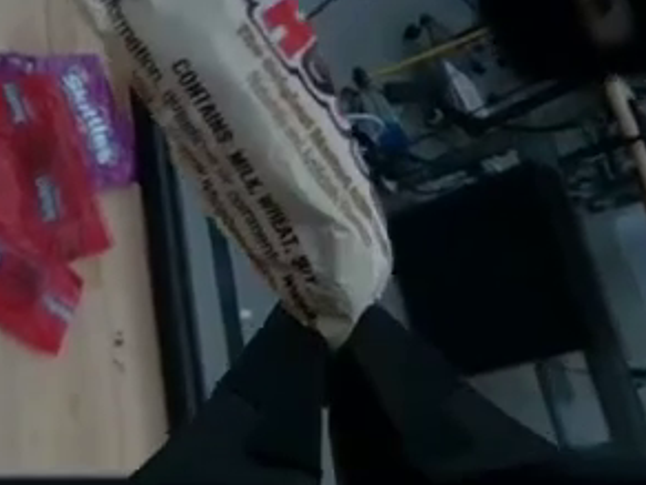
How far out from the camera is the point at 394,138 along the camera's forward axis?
306.8cm

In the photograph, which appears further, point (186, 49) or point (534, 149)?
point (534, 149)

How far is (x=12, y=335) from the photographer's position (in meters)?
0.353

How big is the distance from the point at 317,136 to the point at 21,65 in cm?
37.1

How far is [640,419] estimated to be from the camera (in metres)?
2.429

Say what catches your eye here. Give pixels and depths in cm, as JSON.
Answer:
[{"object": "cream candy", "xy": [228, 60], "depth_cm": 8.3}]

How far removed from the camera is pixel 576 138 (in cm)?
305.0

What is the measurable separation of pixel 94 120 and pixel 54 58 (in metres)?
0.046

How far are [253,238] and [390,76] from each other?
3.504 metres

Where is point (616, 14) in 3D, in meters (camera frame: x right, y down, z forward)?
(0.074, -0.058, 0.192)

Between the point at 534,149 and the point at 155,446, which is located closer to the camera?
the point at 155,446

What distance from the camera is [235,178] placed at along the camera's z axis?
0.285 ft

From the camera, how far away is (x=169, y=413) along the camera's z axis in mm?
426

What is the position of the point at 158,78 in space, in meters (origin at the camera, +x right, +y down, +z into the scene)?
(-0.020, -0.019, 0.083)

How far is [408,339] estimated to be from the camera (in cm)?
8.9

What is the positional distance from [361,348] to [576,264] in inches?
99.50

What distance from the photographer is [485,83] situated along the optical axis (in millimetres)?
4022

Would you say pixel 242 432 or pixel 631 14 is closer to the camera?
pixel 242 432
